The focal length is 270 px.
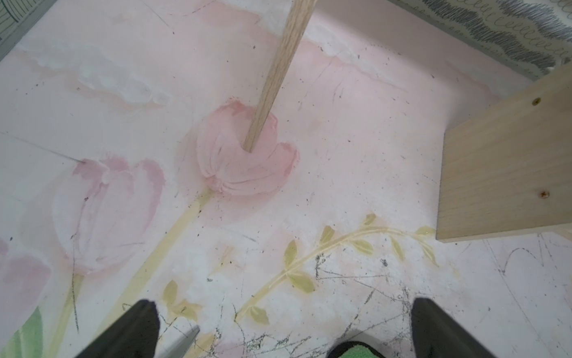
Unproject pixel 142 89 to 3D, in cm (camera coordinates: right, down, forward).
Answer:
(-15.5, -9.1, 29.0)

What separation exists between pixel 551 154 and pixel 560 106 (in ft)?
0.149

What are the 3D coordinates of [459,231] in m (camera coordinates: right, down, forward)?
(0.193, 0.054, 0.308)

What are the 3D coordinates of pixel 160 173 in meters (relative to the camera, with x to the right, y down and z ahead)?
(-0.125, -0.006, 0.273)

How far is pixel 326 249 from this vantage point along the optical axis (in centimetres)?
29.8

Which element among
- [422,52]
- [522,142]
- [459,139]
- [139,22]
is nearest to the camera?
[522,142]

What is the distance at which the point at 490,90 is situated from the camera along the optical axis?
0.442 metres

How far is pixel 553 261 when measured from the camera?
0.377m

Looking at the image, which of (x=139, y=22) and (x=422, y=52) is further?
(x=422, y=52)

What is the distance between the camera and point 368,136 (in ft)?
1.153

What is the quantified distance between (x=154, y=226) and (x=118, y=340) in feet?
0.660

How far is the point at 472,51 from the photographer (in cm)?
46.0

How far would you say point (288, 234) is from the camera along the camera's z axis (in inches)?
11.47

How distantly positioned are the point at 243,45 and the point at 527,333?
1.555 feet

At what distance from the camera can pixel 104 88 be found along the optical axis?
280 mm

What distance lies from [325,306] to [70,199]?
0.256 metres

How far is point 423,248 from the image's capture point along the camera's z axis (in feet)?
1.079

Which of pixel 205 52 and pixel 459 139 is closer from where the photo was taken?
pixel 205 52

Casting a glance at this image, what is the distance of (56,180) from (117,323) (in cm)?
23.5

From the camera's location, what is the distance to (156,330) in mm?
93

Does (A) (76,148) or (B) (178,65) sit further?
(B) (178,65)

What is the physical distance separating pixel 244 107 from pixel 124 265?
190 mm

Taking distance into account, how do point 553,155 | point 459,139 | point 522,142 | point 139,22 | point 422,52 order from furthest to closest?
point 422,52 → point 459,139 → point 139,22 → point 522,142 → point 553,155
